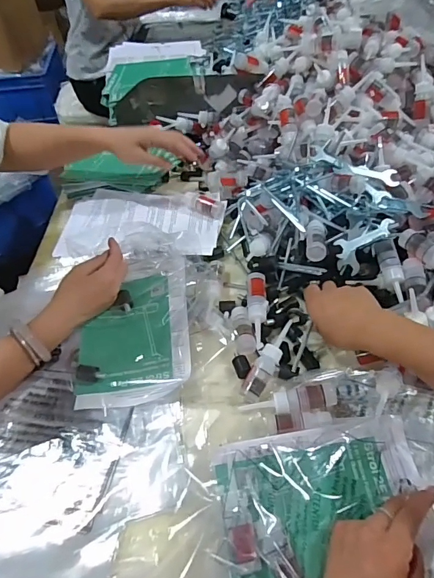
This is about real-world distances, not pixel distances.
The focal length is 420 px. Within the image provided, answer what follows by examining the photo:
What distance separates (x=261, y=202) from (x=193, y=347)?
0.24 metres

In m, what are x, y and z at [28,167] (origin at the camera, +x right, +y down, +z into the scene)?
(-0.320, -0.206, 0.721)

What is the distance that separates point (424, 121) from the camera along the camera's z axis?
720mm

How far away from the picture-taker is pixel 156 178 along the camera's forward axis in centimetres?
77.8

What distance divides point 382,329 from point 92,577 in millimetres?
369

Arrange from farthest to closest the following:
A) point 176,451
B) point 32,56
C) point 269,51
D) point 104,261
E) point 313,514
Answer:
point 32,56 → point 269,51 → point 104,261 → point 176,451 → point 313,514

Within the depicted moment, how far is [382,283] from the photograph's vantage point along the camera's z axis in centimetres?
55.6

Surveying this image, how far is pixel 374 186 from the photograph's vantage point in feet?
2.08

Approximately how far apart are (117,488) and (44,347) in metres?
0.19

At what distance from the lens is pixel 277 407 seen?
1.585 feet

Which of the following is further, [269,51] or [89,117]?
[89,117]

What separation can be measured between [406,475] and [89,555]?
329 millimetres

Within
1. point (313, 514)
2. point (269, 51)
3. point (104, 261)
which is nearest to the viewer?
point (313, 514)

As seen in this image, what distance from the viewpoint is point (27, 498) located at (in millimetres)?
447

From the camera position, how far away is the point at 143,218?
731 mm

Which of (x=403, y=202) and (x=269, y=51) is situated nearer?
(x=403, y=202)

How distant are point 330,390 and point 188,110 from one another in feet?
2.07

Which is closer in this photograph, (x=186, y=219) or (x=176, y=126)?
(x=186, y=219)

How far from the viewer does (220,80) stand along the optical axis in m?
0.82

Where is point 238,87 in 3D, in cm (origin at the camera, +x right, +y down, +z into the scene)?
(4.1, -38.9, 82.0)

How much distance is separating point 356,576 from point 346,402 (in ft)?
0.59

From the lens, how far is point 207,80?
819 millimetres

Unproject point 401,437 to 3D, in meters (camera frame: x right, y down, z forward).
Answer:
(0.201, 0.162, 0.462)
